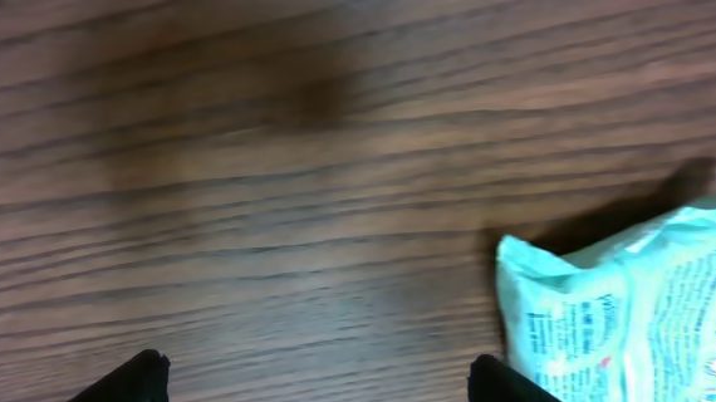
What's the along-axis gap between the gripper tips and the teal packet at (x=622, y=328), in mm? 24 millimeters.
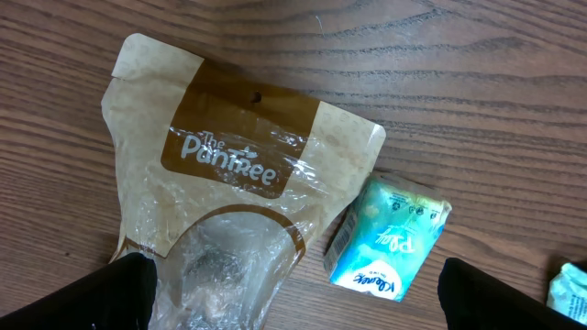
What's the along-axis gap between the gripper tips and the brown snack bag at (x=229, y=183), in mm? 78 millimeters.
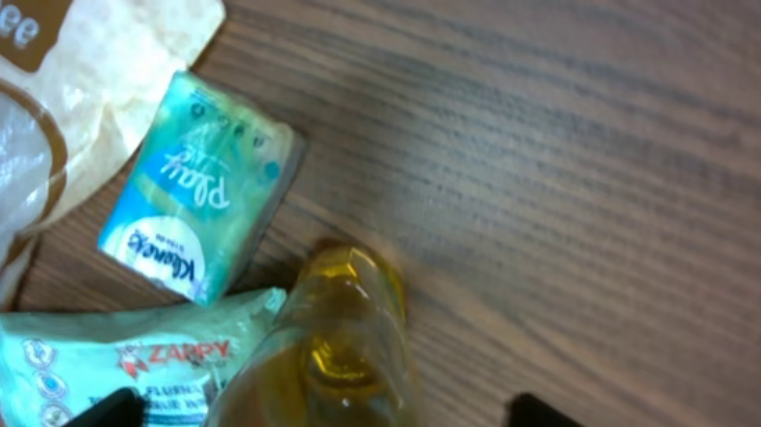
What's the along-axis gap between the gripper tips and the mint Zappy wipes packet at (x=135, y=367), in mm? 69 millimeters.
